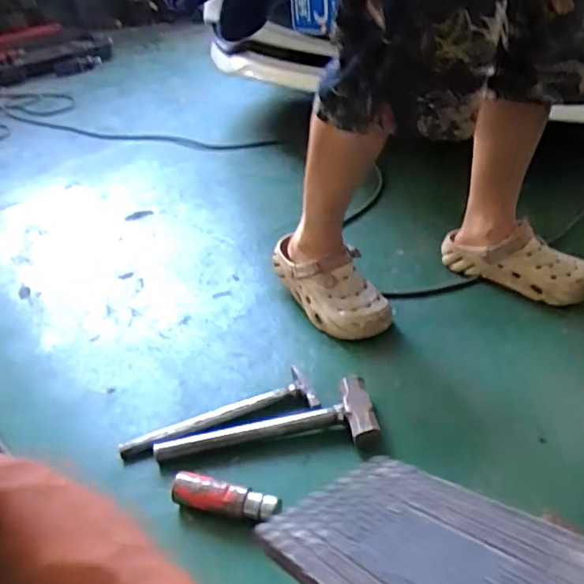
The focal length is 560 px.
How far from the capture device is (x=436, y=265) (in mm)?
1145

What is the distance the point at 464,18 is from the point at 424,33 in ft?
0.157

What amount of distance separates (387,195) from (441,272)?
34.1 centimetres

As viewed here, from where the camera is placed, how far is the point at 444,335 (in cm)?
98.6

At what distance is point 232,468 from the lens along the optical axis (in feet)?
2.614

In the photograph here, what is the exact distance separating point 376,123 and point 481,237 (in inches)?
16.10

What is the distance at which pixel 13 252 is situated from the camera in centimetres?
140.0

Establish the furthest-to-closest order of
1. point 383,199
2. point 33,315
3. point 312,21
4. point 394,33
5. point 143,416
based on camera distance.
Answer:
point 312,21 > point 383,199 > point 33,315 > point 143,416 > point 394,33

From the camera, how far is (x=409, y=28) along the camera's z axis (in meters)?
0.682

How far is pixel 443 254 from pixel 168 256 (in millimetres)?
623

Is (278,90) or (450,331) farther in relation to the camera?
(278,90)

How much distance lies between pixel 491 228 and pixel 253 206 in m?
0.692

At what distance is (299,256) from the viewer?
3.455 ft

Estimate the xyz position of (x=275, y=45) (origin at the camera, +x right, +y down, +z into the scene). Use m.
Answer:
(-0.048, -0.734, 1.670)

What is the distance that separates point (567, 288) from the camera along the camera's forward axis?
986 mm

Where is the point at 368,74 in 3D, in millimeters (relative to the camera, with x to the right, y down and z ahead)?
(100, -287, 740)

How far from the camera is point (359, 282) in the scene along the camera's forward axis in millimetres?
1002

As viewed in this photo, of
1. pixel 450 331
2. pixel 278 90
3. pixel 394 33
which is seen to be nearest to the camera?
pixel 394 33

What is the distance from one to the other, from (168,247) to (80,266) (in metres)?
0.214

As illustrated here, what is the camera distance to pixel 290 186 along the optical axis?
1.500 metres

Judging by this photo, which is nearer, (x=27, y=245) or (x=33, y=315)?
(x=33, y=315)

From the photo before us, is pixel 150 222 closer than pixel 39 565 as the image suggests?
No

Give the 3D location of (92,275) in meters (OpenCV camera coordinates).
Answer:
(-0.457, -0.037, 1.286)
